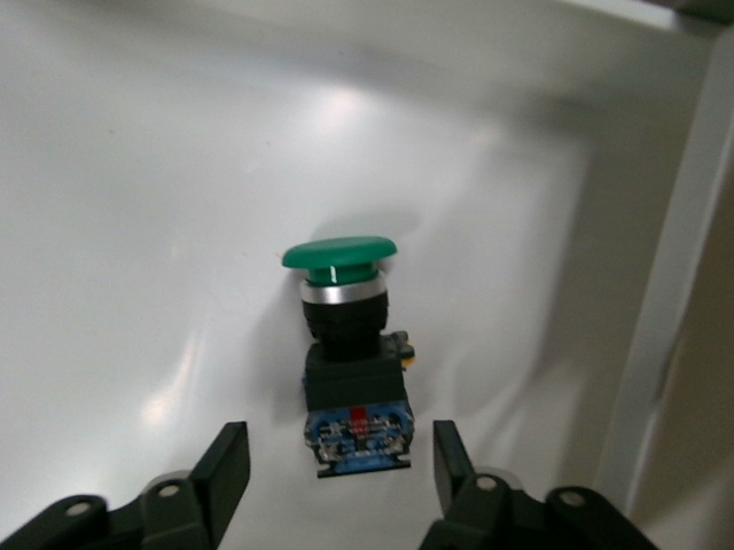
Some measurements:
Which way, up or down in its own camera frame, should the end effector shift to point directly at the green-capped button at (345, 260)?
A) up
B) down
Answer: A)
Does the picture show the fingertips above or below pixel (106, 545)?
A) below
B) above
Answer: B)
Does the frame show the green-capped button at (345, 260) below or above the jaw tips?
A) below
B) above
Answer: B)
